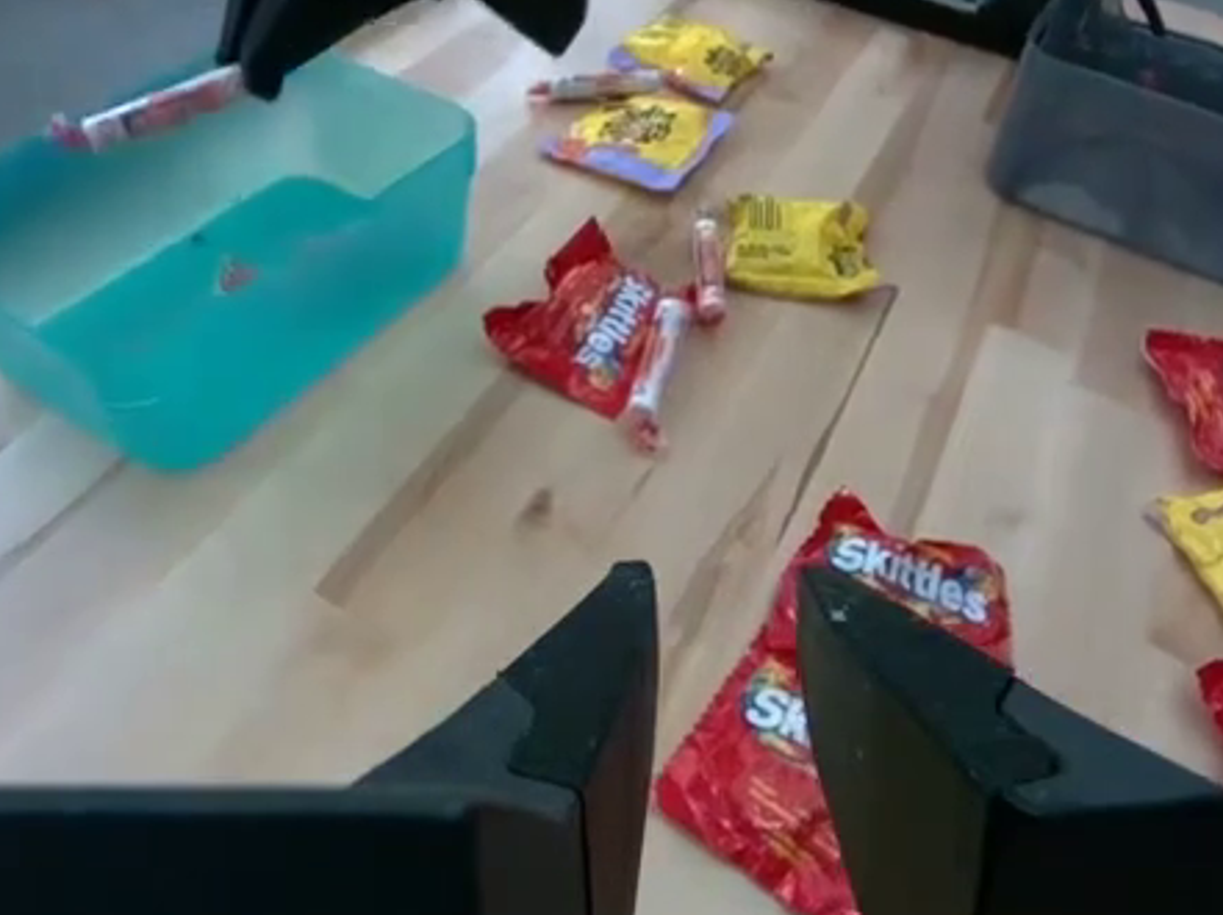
Give your best guess for how wide the yellow packet at x=797, y=256 is. I need it in cm. Answer: about 7 cm
Let me know the depth of the red packet at x=569, y=336. I need it in cm. Answer: about 37 cm
How far does the camera sit from the yellow packet at x=797, y=256? I need it in cm. Answer: about 41 cm
